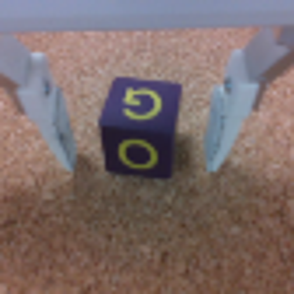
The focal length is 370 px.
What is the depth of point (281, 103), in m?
0.224
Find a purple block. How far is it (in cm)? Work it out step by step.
Position in the image: (141, 127)
Edges: (132, 171), (144, 81)
Size in the image = sqrt((144 - 132)**2 + (171 - 81)**2) = 91 px
Actual size ~ 4.4 cm
Distance from the camera = focal length * actual size / size in the image = 370 * 4.4 / 91 = 17.9 cm
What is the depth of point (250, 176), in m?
0.188
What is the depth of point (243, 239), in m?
0.166
